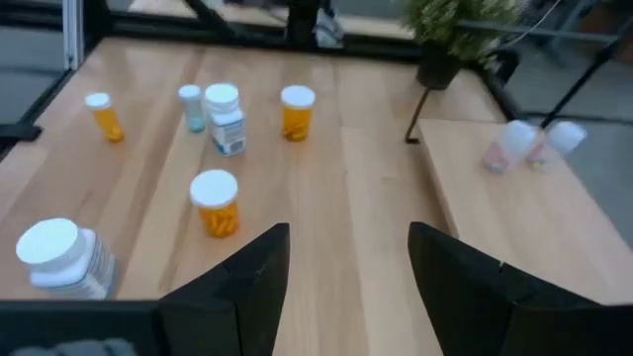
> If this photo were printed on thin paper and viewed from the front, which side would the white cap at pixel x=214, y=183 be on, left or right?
left
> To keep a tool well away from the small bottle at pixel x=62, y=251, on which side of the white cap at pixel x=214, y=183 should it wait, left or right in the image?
right
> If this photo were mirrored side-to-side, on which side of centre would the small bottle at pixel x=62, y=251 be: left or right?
right
